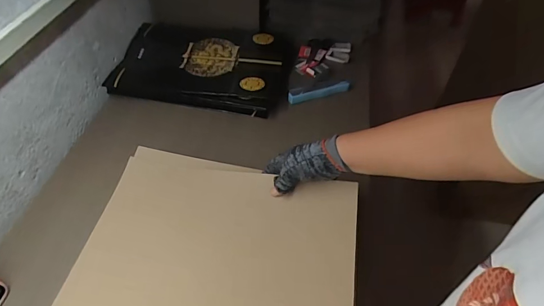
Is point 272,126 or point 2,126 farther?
point 272,126

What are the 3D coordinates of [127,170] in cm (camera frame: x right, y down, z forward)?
(-24.3, 2.9, 59.2)

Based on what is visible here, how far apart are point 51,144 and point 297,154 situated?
18.93 inches

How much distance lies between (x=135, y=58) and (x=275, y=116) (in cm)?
35.9

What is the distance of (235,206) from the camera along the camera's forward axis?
617 millimetres

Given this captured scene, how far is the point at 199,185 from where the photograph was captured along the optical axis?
0.602 metres

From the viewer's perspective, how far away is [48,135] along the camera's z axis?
0.661 m

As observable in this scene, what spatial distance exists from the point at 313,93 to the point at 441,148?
42.3cm

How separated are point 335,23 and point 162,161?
638mm

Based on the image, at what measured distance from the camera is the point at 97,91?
2.578 ft

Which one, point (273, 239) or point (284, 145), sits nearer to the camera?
point (273, 239)

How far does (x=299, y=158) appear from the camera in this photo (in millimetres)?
536

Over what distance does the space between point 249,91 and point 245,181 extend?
249mm

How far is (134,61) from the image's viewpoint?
824 mm

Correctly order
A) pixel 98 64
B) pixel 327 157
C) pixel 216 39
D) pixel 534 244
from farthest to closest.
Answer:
pixel 216 39 > pixel 98 64 > pixel 327 157 > pixel 534 244

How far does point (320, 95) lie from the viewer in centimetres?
81.4

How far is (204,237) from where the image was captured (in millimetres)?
622

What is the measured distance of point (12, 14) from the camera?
0.550 metres

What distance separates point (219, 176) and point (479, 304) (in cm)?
40.4

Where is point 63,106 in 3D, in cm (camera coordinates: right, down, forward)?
(-41.0, -9.1, 68.8)

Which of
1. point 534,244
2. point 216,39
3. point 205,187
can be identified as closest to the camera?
point 534,244

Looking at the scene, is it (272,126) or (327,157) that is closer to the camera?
(327,157)

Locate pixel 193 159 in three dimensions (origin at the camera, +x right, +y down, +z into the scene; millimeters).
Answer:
(-136, 11, 612)
